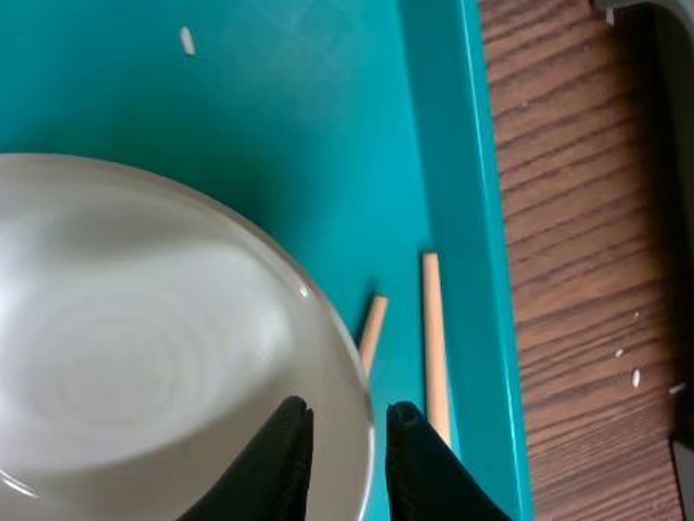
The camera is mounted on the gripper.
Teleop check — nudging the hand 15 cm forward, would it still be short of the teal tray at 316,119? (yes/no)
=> No.
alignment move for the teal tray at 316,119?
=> Left 0.9 cm, then up 4.3 cm.
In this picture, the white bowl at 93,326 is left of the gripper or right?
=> Left.
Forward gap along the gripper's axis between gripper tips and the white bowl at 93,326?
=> 3.5 cm.
